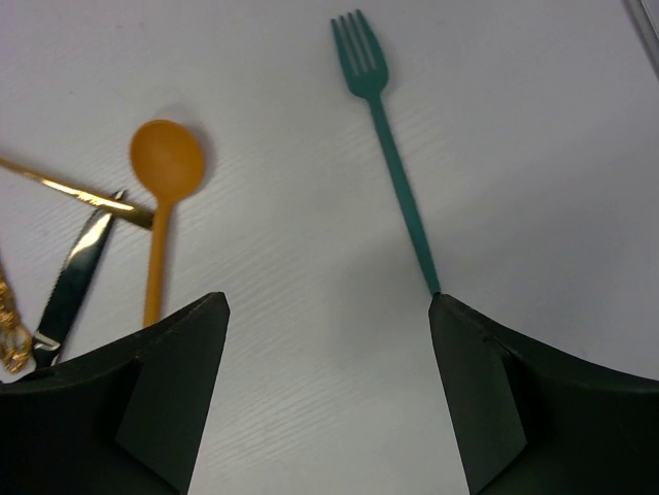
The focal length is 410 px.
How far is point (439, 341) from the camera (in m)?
0.14
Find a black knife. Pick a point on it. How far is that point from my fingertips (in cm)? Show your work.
Where the fingertips would meet: pixel (326, 302), depth ≈ 14.9 cm
Black knife: pixel (69, 291), depth ≈ 24.4 cm
Ahead = object depth − fingertip depth = 24.4 − 14.9 = 9.5 cm
Right of the fingertips ≈ -15.6 cm
Down from the fingertips ≈ 0.7 cm
Straight-line distance = √(ahead² + right² + down²) = √(9.5² + (-15.6)² + 0.7²) = 18.3 cm
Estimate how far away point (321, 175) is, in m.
0.23
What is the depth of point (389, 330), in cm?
24.1
